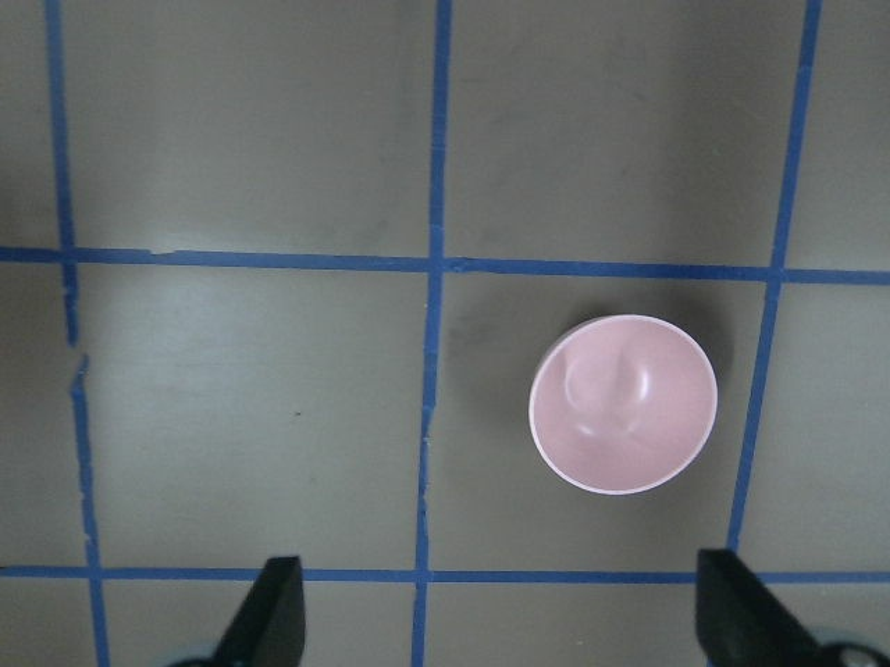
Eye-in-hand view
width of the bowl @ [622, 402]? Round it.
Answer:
approximately 12cm
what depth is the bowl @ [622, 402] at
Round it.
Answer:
approximately 46cm
